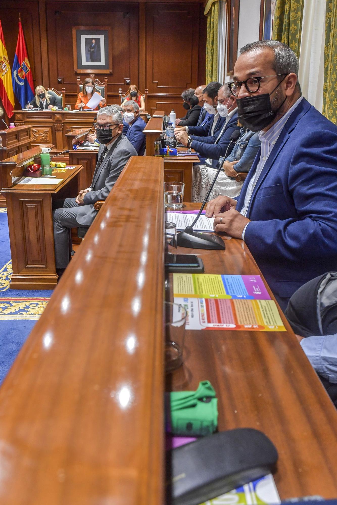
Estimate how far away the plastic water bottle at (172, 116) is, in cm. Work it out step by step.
Endpoints: (172, 108), (172, 125)
Physical span ≈ 21.1 cm
Span in pixels = 125 − 108 = 17 px
Focal length ≈ 420 px
Distance = focal length × physical span ÷ span in pixels = 420 × 21.1 ÷ 17 = 521.3 cm
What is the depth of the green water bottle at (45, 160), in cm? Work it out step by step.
Endpoints: (44, 148), (47, 176)
Physical span ≈ 25.0 cm
Span in pixels = √((47 − 44)² + (176 − 148)²) = 28 px
Distance = focal length × physical span ÷ span in pixels = 420 × 25.0 ÷ 28 = 375.0 cm
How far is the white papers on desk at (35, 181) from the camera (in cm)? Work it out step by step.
Endpoints: (18, 180), (62, 181)
Physical span ≈ 35.9 cm
Span in pixels = √((62 − 18)² + (181 − 180)²) = 44 px
Distance = focal length × physical span ÷ span in pixels = 420 × 35.9 ÷ 44 = 342.7 cm
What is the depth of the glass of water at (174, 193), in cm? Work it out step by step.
Endpoints: (174, 181), (174, 209)
Physical span ≈ 14.2 cm
Span in pixels = 209 − 181 = 28 px
Distance = focal length × physical span ÷ span in pixels = 420 × 14.2 ÷ 28 = 213.0 cm
